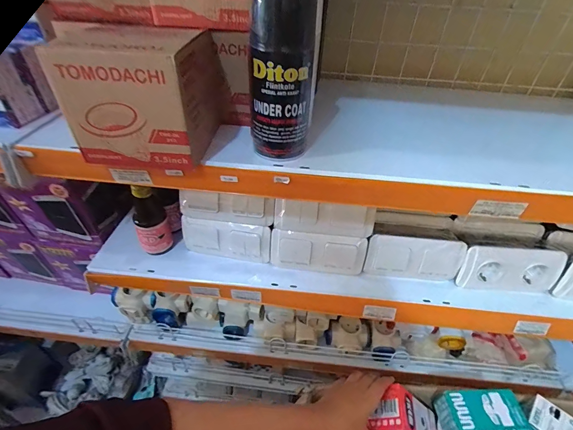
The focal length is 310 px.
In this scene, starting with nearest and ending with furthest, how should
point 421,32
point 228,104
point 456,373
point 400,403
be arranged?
point 228,104
point 400,403
point 421,32
point 456,373

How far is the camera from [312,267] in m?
0.513

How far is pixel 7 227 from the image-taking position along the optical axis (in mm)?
642

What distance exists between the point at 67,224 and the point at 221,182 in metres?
0.417

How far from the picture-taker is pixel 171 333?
0.679 metres

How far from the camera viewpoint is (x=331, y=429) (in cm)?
39.4

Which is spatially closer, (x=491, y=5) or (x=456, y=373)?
(x=491, y=5)

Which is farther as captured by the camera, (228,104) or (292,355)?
(292,355)

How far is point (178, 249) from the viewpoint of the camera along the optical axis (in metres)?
0.558

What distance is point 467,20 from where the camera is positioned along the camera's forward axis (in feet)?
1.775

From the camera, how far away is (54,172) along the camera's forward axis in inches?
15.03

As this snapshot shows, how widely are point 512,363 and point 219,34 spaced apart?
781 millimetres

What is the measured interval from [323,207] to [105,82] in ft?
1.000

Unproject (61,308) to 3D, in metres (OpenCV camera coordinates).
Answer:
(-0.537, 0.224, 0.741)

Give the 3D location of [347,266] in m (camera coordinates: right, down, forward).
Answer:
(0.101, 0.085, 0.508)

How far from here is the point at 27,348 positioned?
1.124m

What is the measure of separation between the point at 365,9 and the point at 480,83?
0.269m

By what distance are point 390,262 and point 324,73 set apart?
0.361 meters

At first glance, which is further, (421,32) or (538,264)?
(421,32)

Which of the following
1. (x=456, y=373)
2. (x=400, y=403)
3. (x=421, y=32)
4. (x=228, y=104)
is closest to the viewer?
(x=228, y=104)

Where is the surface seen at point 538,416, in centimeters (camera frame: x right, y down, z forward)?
(36.7, 29.4, 45.2)

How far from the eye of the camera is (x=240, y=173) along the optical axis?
1.139 ft

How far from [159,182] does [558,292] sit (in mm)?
623
